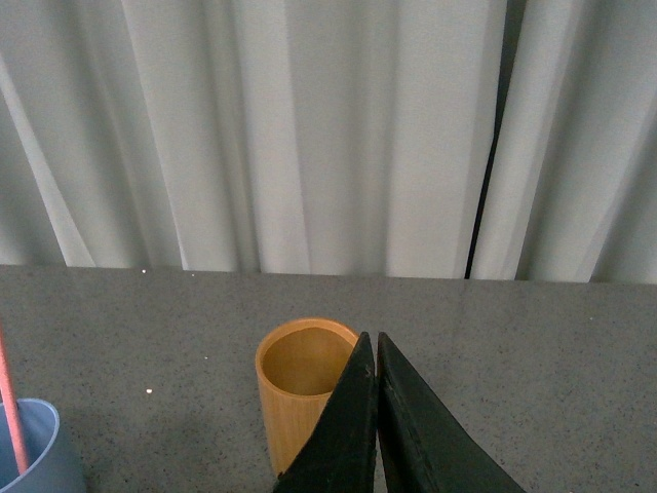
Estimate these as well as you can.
* **farther-by the spot at [346, 149] vs the spot at [177, 21]:** 8.0 centimeters.
* **depth order the spot at [511, 190] vs the spot at [348, 376] - farther:** The spot at [511, 190].
* **camera-to-spot at [413, 280] distance:** 60.3 centimeters.
* **dist the spot at [511, 190] to the spot at [413, 280]:** 18.3 centimeters.
* **camera range to the spot at [101, 28]:** 50.5 centimeters.
